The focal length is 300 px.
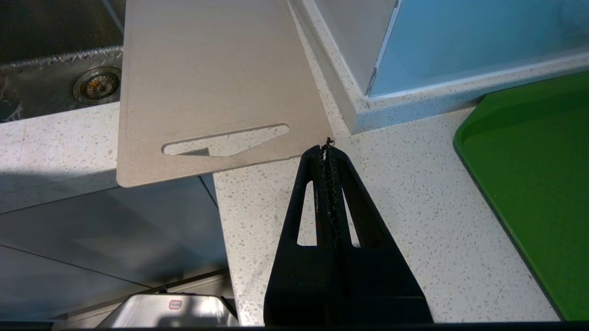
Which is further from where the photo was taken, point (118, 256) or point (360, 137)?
point (118, 256)

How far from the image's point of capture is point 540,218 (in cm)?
31.5

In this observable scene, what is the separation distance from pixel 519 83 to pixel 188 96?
0.420 metres

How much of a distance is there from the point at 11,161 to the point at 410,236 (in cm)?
45.4

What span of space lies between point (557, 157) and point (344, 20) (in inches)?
11.93

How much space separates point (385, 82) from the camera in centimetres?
31.6

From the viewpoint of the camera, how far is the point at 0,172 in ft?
1.084

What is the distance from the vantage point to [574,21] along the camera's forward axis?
313 millimetres

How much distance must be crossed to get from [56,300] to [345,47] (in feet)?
3.318

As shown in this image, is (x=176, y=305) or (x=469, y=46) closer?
(x=469, y=46)

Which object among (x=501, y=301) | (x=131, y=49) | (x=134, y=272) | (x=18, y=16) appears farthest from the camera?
(x=134, y=272)

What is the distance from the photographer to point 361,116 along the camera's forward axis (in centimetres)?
33.7

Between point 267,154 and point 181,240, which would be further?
point 181,240

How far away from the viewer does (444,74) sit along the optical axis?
332mm

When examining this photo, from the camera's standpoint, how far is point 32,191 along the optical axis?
33.6 cm

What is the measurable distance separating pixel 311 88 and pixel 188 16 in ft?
0.767

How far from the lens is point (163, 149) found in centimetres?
35.1

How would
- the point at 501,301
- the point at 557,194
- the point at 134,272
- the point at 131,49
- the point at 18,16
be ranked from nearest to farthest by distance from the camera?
the point at 501,301 < the point at 557,194 < the point at 131,49 < the point at 18,16 < the point at 134,272

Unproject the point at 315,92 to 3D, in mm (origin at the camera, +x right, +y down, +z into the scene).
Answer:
(25, -98, 390)

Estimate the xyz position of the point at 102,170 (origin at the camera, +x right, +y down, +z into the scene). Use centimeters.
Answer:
(-22.2, 0.5, 33.7)

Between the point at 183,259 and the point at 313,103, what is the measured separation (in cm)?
64.8

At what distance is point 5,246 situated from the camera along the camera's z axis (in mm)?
458

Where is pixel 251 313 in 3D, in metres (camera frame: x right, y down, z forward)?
(-0.041, 0.135, 0.270)
